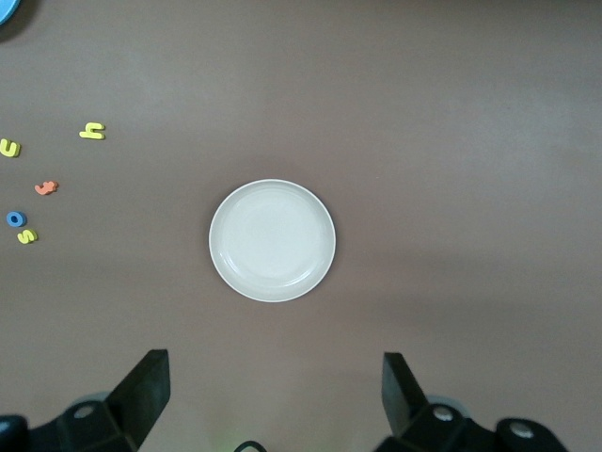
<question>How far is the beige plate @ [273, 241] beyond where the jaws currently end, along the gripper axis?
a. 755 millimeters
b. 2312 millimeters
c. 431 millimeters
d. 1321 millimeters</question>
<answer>c.</answer>
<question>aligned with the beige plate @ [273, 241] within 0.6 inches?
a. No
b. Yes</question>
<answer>a.</answer>
